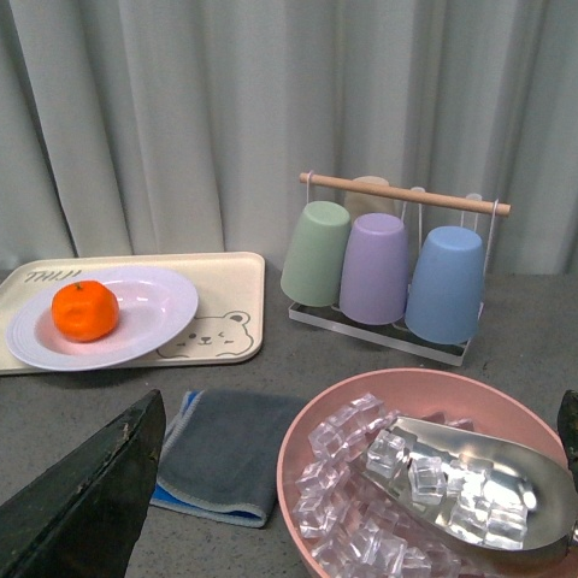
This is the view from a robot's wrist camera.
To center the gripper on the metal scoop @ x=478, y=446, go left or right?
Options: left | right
right
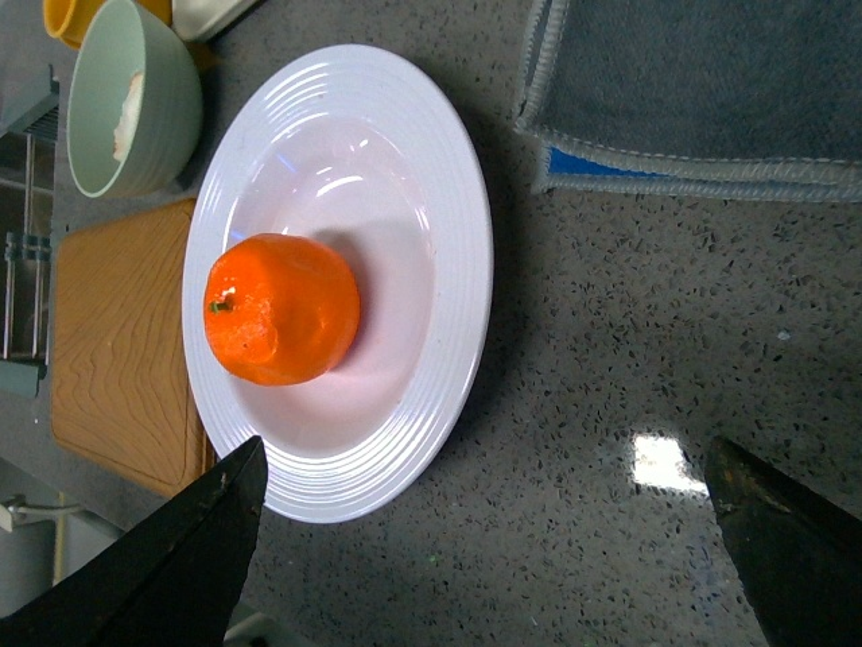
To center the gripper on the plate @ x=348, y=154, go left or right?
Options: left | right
left
